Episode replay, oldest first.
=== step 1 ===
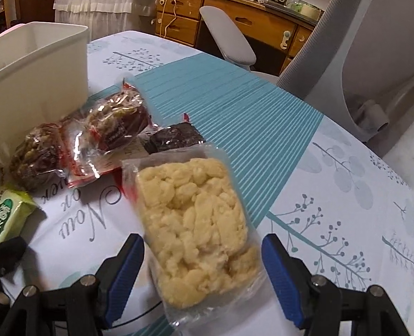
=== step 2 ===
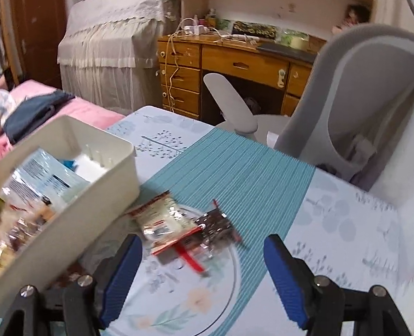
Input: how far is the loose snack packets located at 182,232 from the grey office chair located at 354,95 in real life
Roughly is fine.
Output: 38 centimetres
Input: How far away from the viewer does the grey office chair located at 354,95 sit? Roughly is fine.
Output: 32 centimetres
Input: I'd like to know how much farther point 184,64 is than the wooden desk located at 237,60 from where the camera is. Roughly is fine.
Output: 18 centimetres
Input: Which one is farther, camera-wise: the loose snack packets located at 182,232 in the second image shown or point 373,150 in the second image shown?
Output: Point 373,150 in the second image shown
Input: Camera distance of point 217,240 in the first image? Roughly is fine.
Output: 11 centimetres
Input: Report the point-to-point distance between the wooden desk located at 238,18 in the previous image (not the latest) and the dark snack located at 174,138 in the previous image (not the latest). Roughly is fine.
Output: 93 centimetres
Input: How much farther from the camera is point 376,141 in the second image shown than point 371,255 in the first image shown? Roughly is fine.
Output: 33 centimetres
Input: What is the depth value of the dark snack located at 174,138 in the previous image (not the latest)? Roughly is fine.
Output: 17 centimetres
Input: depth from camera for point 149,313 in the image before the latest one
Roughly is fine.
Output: 10 centimetres
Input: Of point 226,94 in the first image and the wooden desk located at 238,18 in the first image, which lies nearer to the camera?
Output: Point 226,94 in the first image
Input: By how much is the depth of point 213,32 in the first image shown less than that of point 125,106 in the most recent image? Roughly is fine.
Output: 116 centimetres
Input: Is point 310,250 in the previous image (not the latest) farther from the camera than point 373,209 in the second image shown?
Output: No
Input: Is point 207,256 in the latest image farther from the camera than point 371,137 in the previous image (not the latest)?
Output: No
